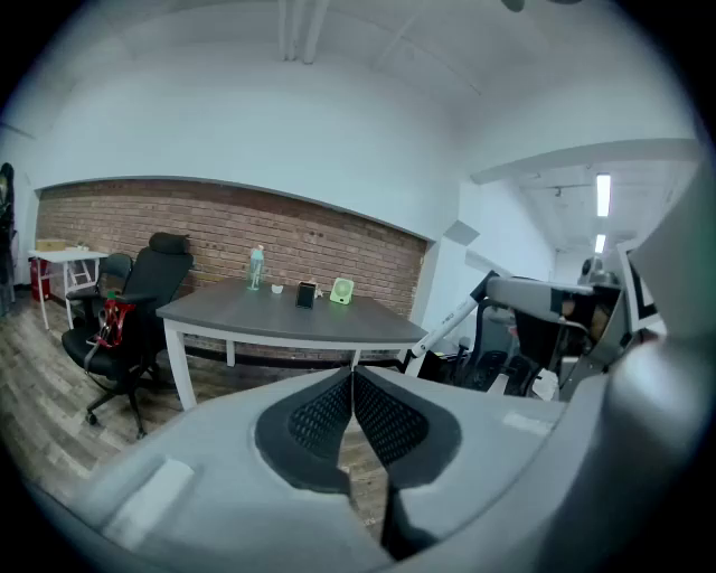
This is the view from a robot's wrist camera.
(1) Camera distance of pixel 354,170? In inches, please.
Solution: 46.9in.
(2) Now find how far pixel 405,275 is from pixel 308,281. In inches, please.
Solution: 37.4in.
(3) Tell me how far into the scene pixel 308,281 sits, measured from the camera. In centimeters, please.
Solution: 135.2cm.
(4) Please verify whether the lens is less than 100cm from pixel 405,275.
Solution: No.
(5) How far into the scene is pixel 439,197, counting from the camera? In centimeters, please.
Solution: 151.2cm.
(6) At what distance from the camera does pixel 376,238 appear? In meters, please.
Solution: 1.501m.
